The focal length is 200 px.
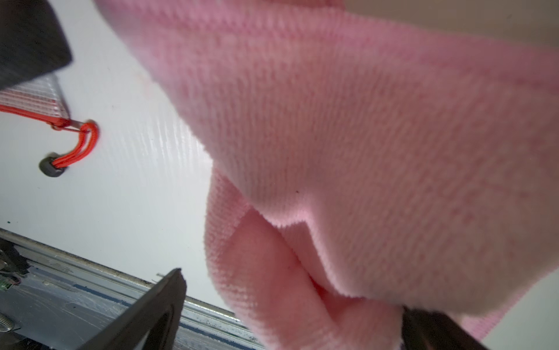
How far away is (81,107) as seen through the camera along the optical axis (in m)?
0.118

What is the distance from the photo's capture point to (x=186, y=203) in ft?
0.457

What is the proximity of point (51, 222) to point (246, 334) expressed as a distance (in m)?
0.221

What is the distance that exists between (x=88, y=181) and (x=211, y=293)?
138mm

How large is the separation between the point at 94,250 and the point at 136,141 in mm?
154

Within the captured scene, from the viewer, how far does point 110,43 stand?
0.097 meters

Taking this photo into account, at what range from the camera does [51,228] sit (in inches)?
7.57

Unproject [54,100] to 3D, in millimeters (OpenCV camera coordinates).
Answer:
(-137, -41, 119)

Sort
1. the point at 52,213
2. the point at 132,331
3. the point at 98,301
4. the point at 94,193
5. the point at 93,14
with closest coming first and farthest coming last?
the point at 132,331 → the point at 93,14 → the point at 94,193 → the point at 52,213 → the point at 98,301

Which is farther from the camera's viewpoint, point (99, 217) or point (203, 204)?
point (99, 217)

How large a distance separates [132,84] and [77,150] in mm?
73

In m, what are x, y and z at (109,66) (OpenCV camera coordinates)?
(-0.089, -0.052, 0.102)

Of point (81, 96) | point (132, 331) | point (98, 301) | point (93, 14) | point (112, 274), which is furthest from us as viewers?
point (98, 301)

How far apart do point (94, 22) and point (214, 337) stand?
291 millimetres

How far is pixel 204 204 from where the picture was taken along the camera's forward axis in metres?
0.137

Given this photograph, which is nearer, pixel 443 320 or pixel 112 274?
pixel 443 320

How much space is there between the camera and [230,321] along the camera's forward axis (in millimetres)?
211

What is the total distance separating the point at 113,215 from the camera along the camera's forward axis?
16.2 centimetres

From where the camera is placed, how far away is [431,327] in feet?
0.222

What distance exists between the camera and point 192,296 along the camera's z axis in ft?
0.666

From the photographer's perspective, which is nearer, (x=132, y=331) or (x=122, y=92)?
(x=132, y=331)

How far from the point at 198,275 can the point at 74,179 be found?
0.398 ft

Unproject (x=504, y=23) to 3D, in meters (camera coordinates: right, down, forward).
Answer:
(0.081, -0.050, 0.070)
